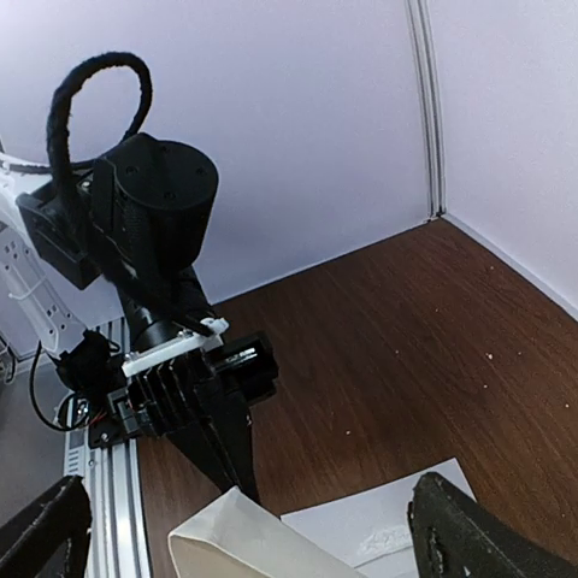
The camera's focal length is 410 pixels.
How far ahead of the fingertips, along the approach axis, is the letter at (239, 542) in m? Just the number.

0.026

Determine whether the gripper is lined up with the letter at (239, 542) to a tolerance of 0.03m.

no

